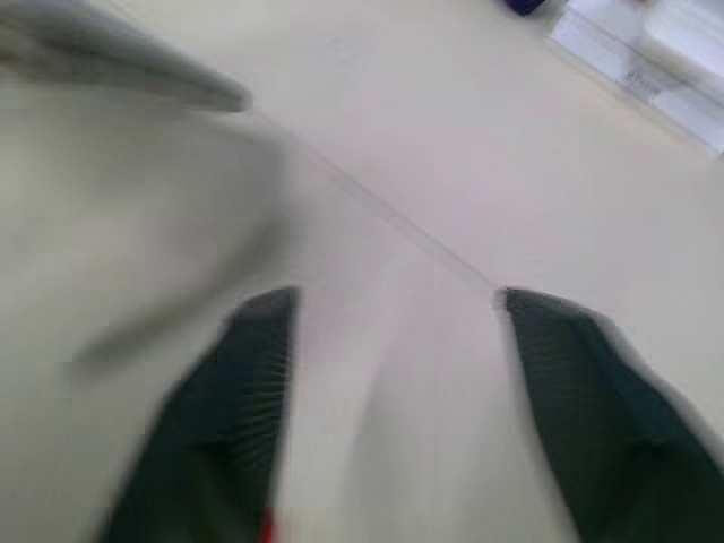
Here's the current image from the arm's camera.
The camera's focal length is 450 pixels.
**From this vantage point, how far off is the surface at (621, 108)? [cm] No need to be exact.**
37 centimeters or so.

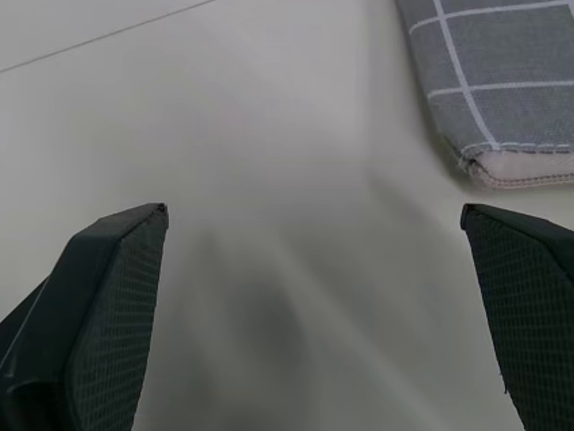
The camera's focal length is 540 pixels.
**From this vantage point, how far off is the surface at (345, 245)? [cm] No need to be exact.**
14 centimeters or so.

